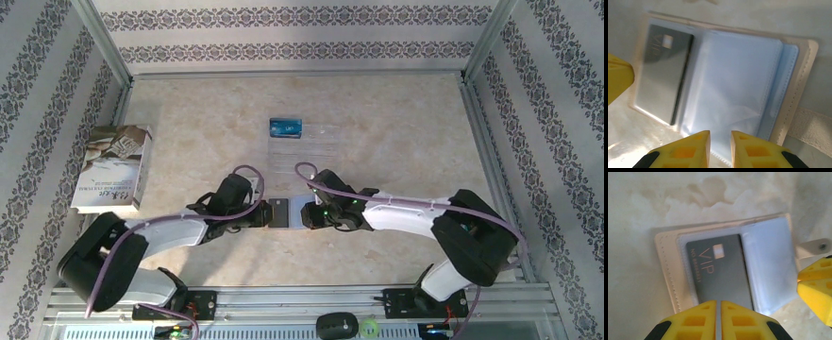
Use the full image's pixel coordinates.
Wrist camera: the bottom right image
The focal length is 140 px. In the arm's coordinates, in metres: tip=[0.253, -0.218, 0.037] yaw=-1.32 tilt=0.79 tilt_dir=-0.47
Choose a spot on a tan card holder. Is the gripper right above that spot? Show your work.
Tan card holder: pixel (665, 263)
Spot straight below the gripper: (706, 302)
Gap right in the picture ≈ -0.031 m
Gap up in the picture ≈ 0.031 m
Picture right, in the arm's axes = (cos(yaw), sin(yaw)) = (cos(-1.32), sin(-1.32)) = (0.248, -0.969)
Picture up, in the arm's axes = (-sin(yaw), cos(yaw)) = (0.969, 0.248)
Move = gap right × picture right + gap up × picture up = -0.031 × (0.248, -0.969) + 0.031 × (0.969, 0.248) = (0.022, 0.038) m
Goal = tip + move = (0.253, -0.218) + (0.022, 0.038) = (0.275, -0.180) m
Length of the move = √(0.022² + 0.038²) = 0.044 m
Lined up (within 0.02 m)? 0.044 ≥ 0.02, so no
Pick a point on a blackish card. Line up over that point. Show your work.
Blackish card: pixel (723, 277)
Spot straight below the gripper: (706, 302)
Gap right in the picture ≈ 0.014 m
Gap up in the picture ≈ 0.019 m
Picture right, in the arm's axes = (cos(yaw), sin(yaw)) = (cos(-1.32), sin(-1.32)) = (0.248, -0.969)
Picture up, in the arm's axes = (-sin(yaw), cos(yaw)) = (0.969, 0.248)
Move = gap right × picture right + gap up × picture up = 0.014 × (0.248, -0.969) + 0.019 × (0.969, 0.248) = (0.022, -0.009) m
Goal = tip + move = (0.253, -0.218) + (0.022, -0.009) = (0.275, -0.227) m
Length of the move = √(0.022² + (-0.009)²) = 0.024 m
Lined up to begin with (within 0.02 m)? 0.024 ≥ 0.02, so no
